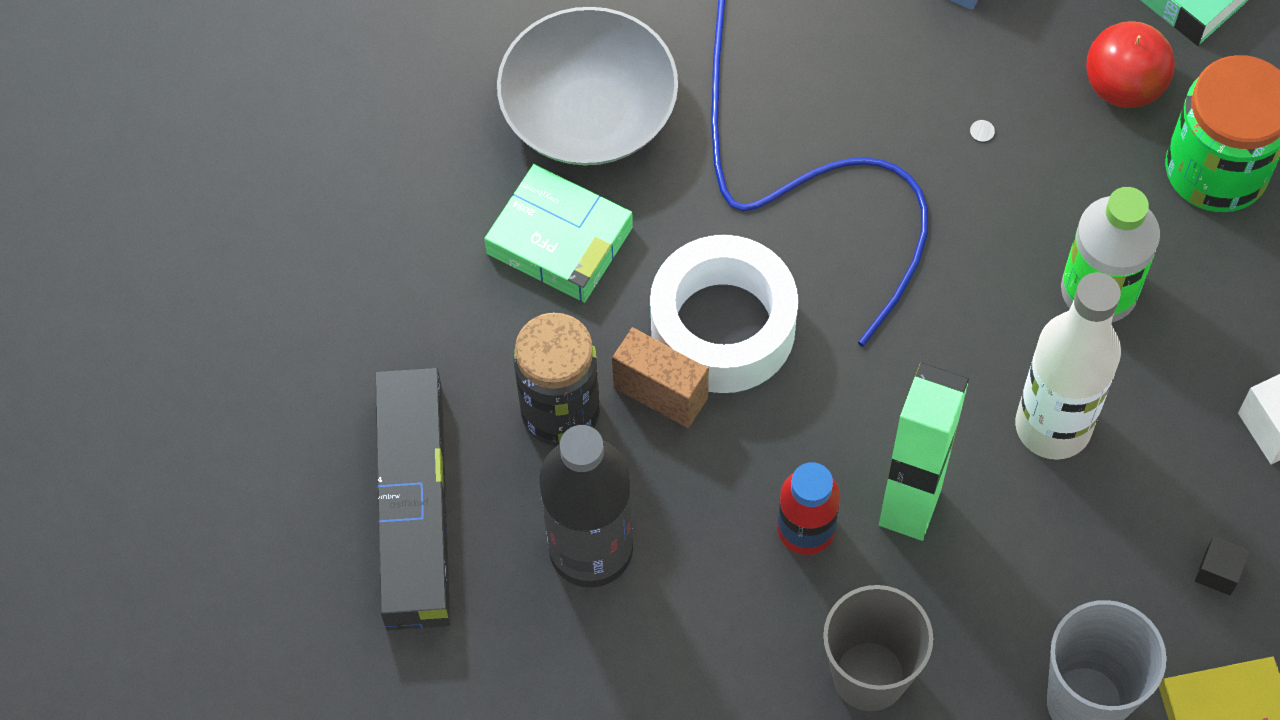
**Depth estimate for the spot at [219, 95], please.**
6.9 ft

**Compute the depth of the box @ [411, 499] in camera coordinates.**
6.2 ft

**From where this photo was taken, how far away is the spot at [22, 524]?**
6.3 ft

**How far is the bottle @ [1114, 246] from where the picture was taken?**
6.2 ft

